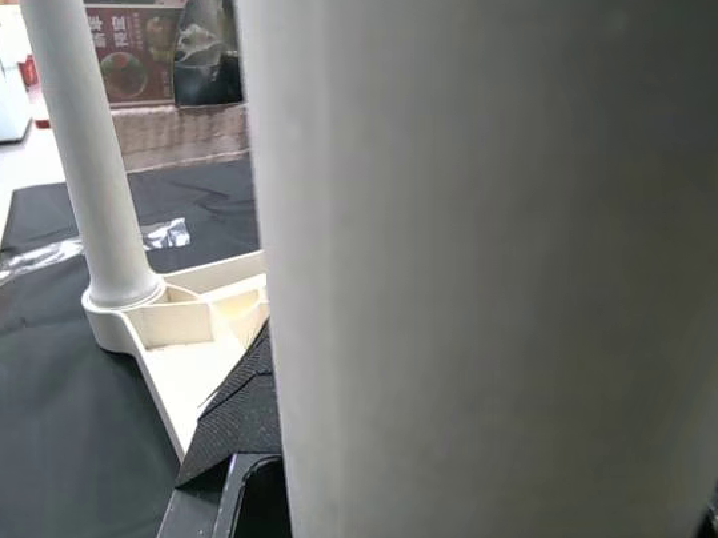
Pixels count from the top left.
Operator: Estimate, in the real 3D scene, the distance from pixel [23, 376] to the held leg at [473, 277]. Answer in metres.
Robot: 0.394
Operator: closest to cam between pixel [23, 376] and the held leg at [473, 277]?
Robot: held leg at [473, 277]
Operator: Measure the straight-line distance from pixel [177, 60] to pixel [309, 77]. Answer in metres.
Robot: 1.211
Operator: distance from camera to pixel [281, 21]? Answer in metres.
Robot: 0.049
